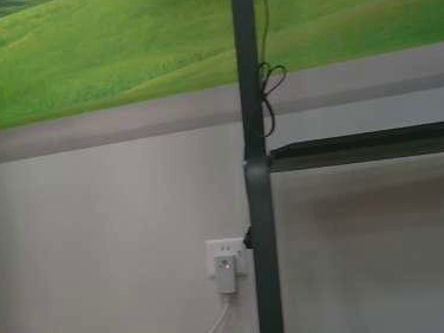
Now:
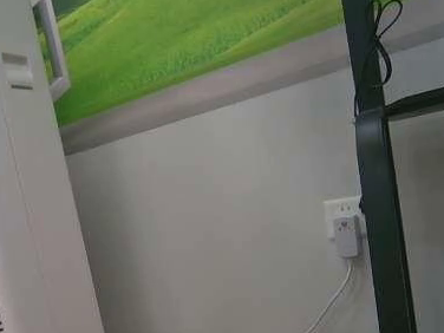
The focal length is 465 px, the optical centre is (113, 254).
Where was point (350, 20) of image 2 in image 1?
[243, 74]
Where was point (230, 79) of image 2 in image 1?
[130, 117]
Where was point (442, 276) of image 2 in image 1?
[302, 316]
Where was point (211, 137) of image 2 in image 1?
[107, 170]
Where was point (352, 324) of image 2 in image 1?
out of view
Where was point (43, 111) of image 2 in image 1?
out of view
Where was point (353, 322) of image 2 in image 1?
out of view
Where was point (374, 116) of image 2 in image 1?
[263, 160]
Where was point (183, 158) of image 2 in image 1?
[77, 187]
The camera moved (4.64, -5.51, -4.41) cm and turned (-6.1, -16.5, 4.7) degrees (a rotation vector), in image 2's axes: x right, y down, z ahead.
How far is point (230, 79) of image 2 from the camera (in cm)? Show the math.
Same point in image 1: (130, 117)
Lens distortion: small
With the camera's turn undone = (130, 117) rotated by (6.1, 16.5, -4.7) degrees = (258, 45)
Shift in y = 45 − 79 = -34 px
Pixels from centre = 45 − 254 = -209 px
Depth = (focal length × move down − pixels from centre × move ahead) ÷ shift = (465 × (-5.51) − (-209) × (-4.41)) ÷ (-34) = (-2562.15 − 921.69) ÷ (-34) = -3483.84 ÷ (-34) = 102.5 cm
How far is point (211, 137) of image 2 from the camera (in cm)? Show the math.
Same point in image 1: (107, 170)
Lens distortion: small
With the camera's turn undone = (107, 170) rotated by (6.1, 16.5, -4.7) degrees = (236, 108)
Shift in y = 108 − 137 = -29 px
Pixels from centre = 108 − 254 = -146 px
Depth = (focal length × move down − pixels from centre × move ahead) ÷ shift = (465 × (-5.51) − (-146) × (-4.41)) ÷ (-29) = (-2562.15 − 643.86) ÷ (-29) = -3206.01 ÷ (-29) = 110.6 cm
